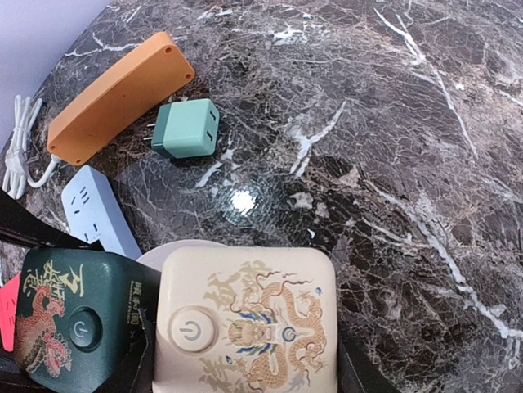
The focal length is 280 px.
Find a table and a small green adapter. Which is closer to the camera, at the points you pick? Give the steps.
Table: pixel (425, 124), depth ≈ 17.1 cm
Small green adapter: pixel (186, 128), depth ≈ 19.5 cm
Comparison: 17.1 < 19.5
Answer: table
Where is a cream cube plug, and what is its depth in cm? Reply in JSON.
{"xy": [244, 327], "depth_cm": 7.5}
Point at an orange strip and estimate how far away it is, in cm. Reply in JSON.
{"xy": [118, 93], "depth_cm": 21.6}
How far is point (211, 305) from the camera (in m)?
0.078
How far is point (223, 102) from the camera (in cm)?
22.5
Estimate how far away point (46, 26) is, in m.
0.345
